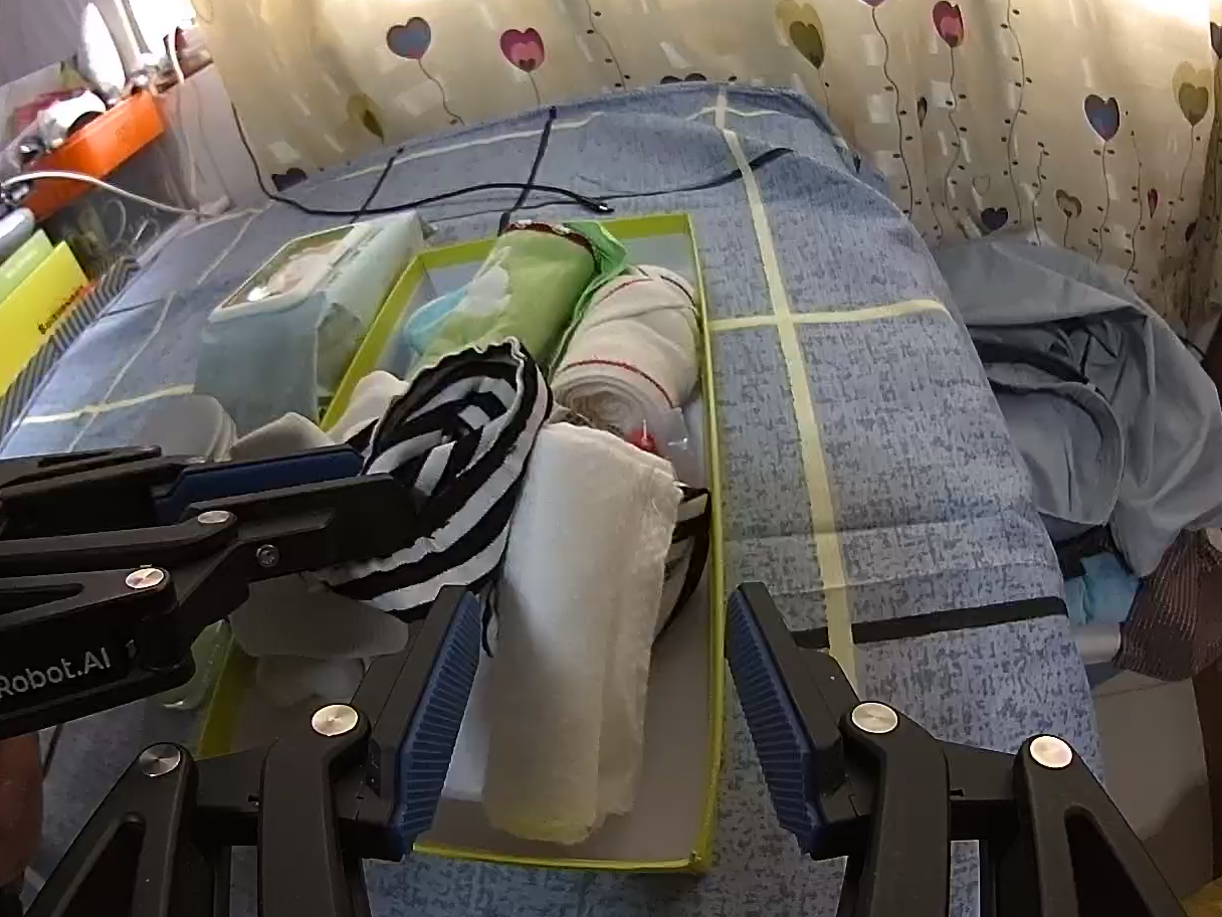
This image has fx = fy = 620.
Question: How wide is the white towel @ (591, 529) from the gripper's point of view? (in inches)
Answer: About 1.5 in.

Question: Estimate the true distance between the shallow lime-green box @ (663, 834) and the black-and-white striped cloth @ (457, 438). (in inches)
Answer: About 4.6 in.

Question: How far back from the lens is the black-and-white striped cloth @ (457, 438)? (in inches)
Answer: About 5.9 in.

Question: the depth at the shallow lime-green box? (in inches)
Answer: About 5.5 in.

